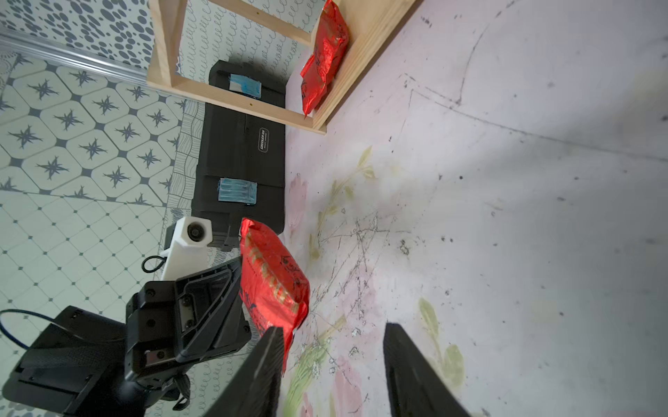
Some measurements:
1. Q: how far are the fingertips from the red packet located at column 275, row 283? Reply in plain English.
The distance from the fingertips to the red packet located at column 275, row 283 is 6.5 cm.
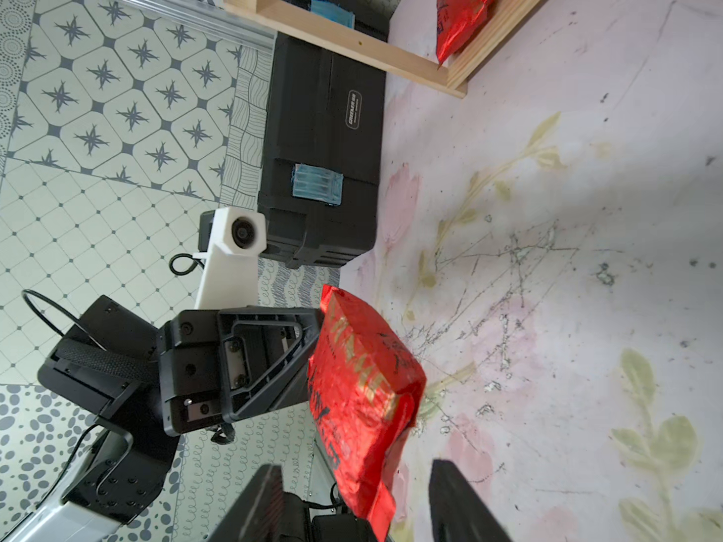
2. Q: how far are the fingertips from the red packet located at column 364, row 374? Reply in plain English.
The distance from the fingertips to the red packet located at column 364, row 374 is 3.6 cm.
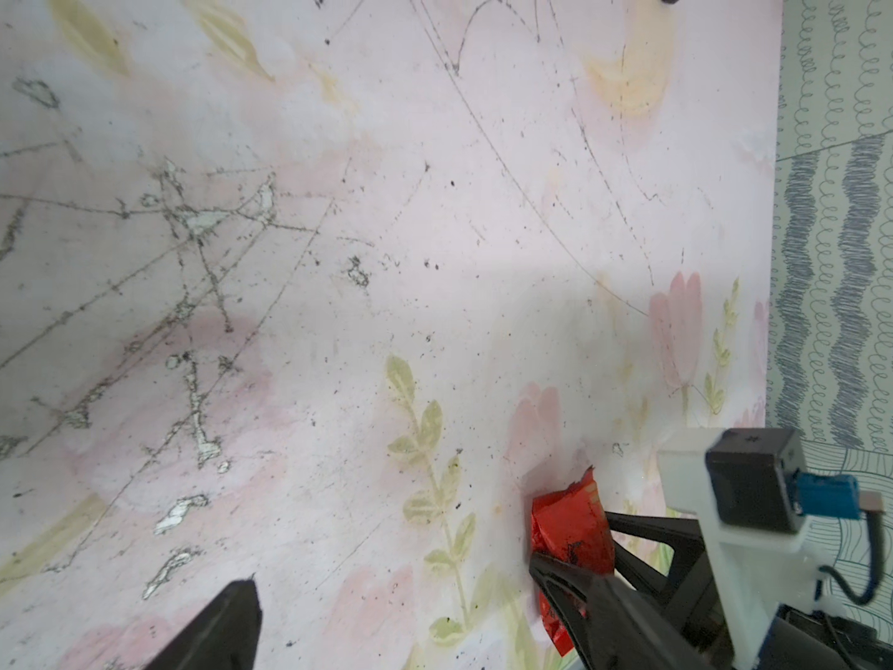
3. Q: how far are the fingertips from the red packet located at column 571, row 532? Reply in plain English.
The distance from the fingertips to the red packet located at column 571, row 532 is 19.5 cm.
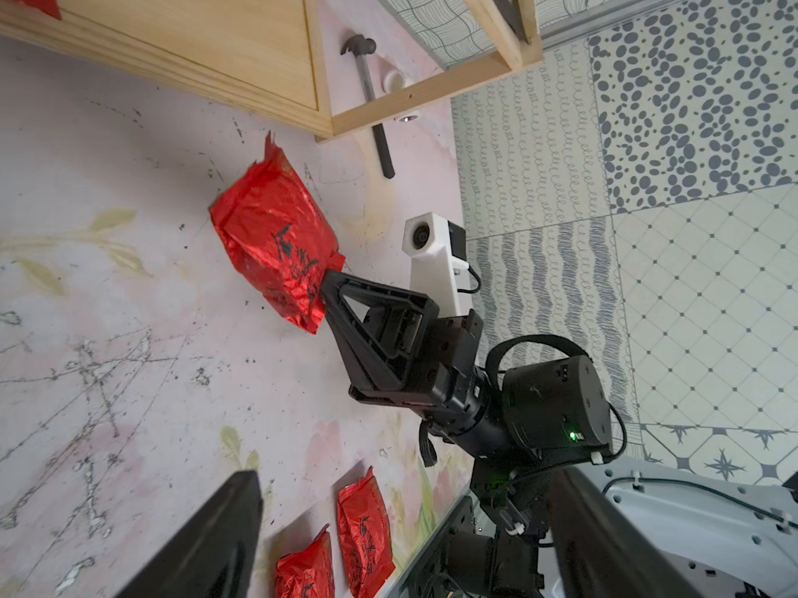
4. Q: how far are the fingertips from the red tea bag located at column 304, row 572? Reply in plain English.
The distance from the fingertips to the red tea bag located at column 304, row 572 is 28.6 cm.
